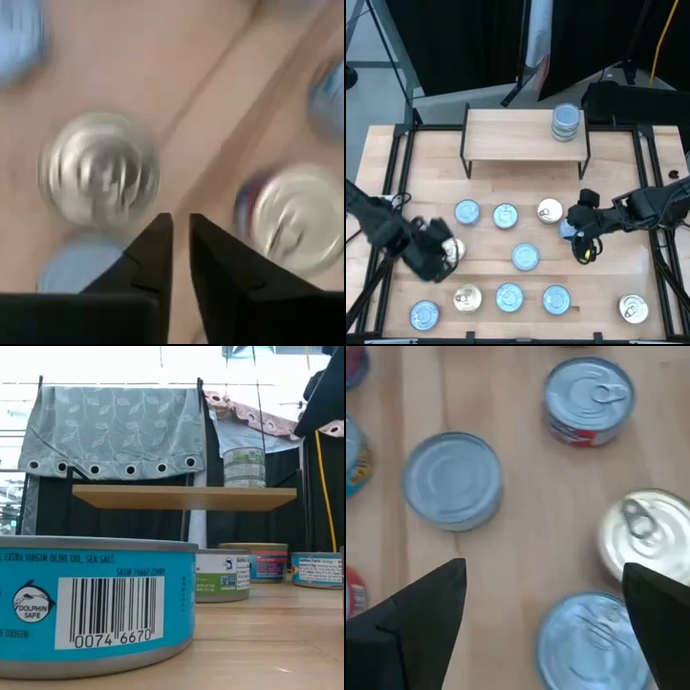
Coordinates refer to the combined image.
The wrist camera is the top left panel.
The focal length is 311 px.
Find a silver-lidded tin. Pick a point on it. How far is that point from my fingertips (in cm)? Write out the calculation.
Where the fingertips would meet: at (175, 229), depth ≈ 11.0 cm
Silver-lidded tin: at (98, 172), depth ≈ 21.6 cm
Forward = object depth − fingertip depth = 21.6 − 11.0 = 10.6 cm
Right of the fingertips ≈ -4.3 cm
Down from the fingertips ≈ -2.1 cm
Distance = √(forward² + right² + down²) = √(10.6² + (-4.3)² + (-2.1)²) = 11.6 cm
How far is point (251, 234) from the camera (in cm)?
24.2
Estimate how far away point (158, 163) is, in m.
0.26
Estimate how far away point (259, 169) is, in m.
0.28
